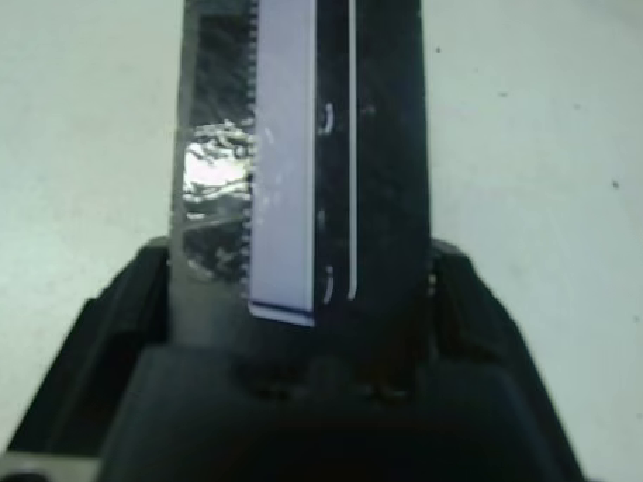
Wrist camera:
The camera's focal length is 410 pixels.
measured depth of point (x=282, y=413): 0.050 metres
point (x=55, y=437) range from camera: 0.057 metres
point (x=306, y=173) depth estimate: 0.106 metres
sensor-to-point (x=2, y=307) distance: 0.111 metres
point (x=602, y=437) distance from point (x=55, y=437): 0.160 metres
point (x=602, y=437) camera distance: 0.138 metres
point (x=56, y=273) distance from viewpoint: 0.119 metres
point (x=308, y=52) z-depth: 0.115 metres
